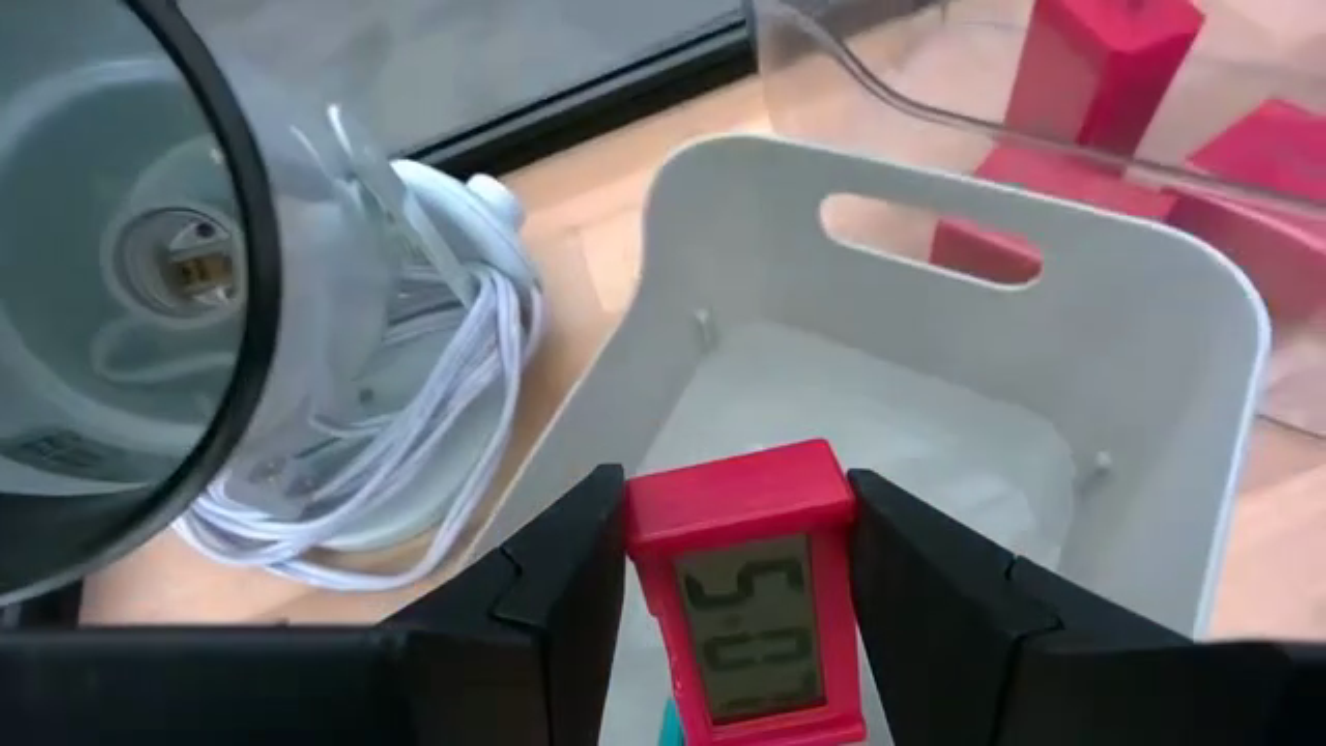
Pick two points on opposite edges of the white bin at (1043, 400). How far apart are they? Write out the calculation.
Real size: about 14.5 cm
Edges: (607, 342), (1250, 417)
Size in the image = sqrt((1250 - 607)^2 + (417 - 342)^2) = 647 px
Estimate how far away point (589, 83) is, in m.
0.30
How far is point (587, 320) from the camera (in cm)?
26.1
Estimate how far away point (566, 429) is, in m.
0.19
